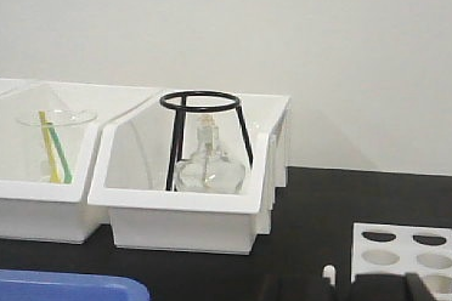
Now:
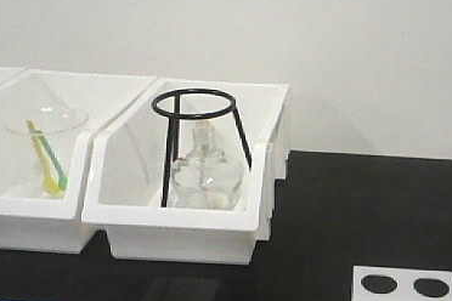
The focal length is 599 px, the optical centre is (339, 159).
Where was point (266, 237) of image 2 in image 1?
[267, 231]
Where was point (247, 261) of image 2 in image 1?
[247, 251]
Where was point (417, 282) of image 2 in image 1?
[416, 236]
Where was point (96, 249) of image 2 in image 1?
[99, 240]
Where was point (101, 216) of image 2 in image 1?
[106, 199]
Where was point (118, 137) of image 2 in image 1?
[125, 132]
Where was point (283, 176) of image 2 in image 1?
[283, 184]
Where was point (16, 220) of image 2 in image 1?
[22, 205]
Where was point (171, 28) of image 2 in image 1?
[179, 46]
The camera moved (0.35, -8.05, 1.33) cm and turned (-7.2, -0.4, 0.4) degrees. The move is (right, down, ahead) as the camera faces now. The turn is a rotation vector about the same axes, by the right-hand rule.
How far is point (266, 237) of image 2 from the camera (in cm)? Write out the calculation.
Same point in image 1: (267, 231)
Lens distortion: small
Without the rotation = (267, 231) rotated by (7.2, 0.4, -0.4) degrees = (272, 156)
Shift in y = 156 - 237 = -81 px
Pixels from centre = 156 - 159 = -3 px
Depth = (focal length * move down - pixels from centre * move ahead) / shift = (599 * (-8.05) - (-3) * 1.33) / (-81) = (-4821.95 - (-3.99)) / (-81) = -4817.96 / (-81) = 59.5 cm
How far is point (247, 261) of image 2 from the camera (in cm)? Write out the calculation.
Same point in image 1: (247, 251)
Lens distortion: small
Without the rotation = (247, 251) rotated by (7.2, 0.4, -0.4) degrees = (253, 176)
Shift in y = 176 - 261 = -85 px
Pixels from centre = 176 - 159 = 17 px
Depth = (focal length * move down - pixels from centre * move ahead) / shift = (599 * (-8.05) - 17 * 1.33) / (-85) = (-4821.95 - 22.61) / (-85) = -4844.56 / (-85) = 57.0 cm
